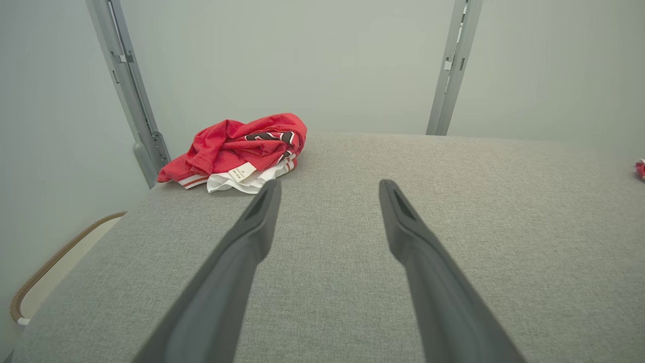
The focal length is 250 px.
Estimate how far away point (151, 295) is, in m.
0.227
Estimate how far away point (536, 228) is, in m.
0.286
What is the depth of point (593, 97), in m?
0.759
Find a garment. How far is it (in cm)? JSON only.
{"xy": [260, 142], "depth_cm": 34.7}
